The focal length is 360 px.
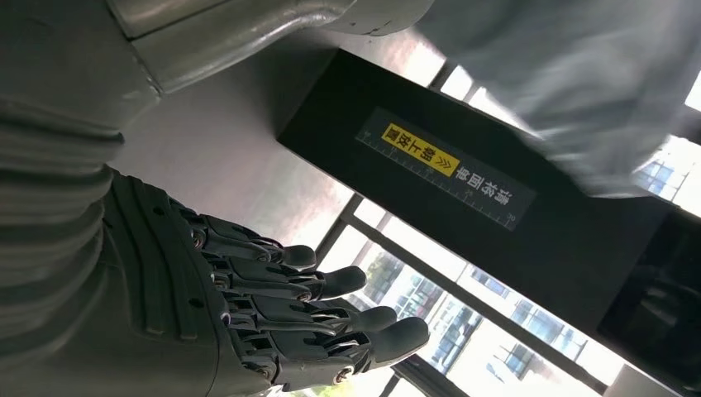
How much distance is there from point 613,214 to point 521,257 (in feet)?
0.308

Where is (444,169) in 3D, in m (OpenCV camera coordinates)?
(0.103, -0.035, 0.387)

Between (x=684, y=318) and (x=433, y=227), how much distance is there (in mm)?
227

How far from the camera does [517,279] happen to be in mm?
348

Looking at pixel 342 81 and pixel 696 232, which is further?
pixel 342 81

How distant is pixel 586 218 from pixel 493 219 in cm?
8.5

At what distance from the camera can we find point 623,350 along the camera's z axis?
1.035 ft

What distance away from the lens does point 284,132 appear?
44.8 cm

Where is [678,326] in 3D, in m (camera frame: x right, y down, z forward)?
(0.287, 0.108, 0.309)

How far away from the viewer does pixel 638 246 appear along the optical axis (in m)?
0.327

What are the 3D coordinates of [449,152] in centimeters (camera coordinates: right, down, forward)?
(10.9, -5.5, 38.9)

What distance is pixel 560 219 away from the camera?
34.8 cm

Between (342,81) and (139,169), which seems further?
(342,81)

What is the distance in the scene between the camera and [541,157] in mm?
363

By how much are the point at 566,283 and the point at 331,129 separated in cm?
29.7

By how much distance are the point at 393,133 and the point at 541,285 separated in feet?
0.721

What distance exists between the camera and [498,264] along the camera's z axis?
35.6 centimetres

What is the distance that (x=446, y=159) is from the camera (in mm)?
388

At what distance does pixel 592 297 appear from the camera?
0.329 metres

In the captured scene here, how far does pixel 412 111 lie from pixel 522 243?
0.607 ft
